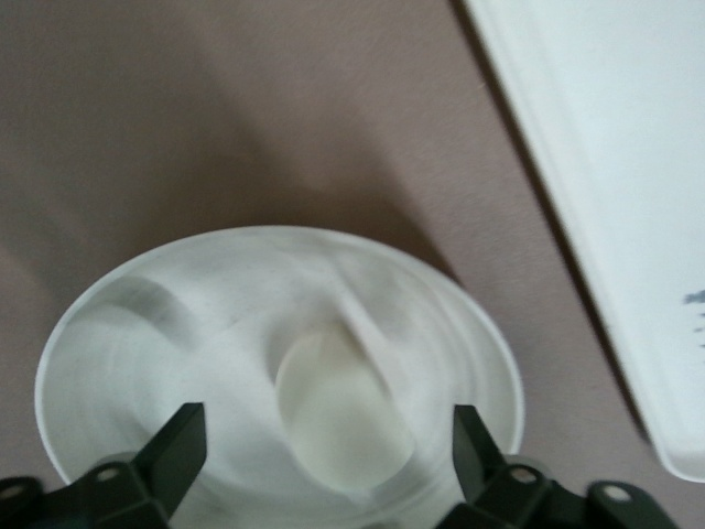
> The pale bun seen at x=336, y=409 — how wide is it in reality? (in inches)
1.8 inches
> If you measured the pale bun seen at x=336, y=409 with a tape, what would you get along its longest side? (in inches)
2.6 inches
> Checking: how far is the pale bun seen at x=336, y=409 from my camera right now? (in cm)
17.2 centimeters
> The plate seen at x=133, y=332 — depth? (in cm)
17.0 centimeters
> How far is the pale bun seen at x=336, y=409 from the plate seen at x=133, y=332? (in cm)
8.7 centimeters
